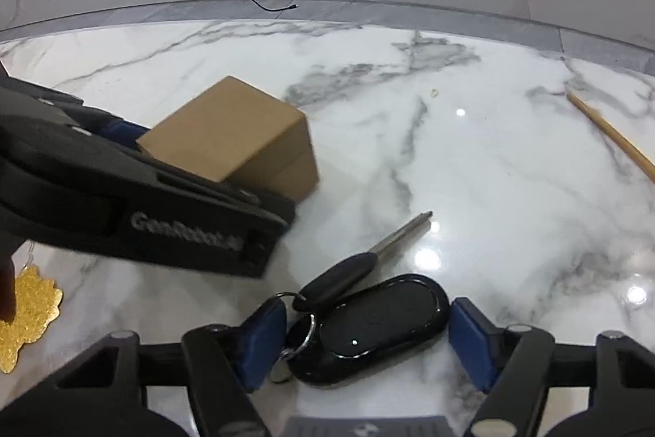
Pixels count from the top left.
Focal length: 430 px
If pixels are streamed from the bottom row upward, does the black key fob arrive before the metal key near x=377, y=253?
yes
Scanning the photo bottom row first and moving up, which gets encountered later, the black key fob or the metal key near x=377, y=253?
the metal key
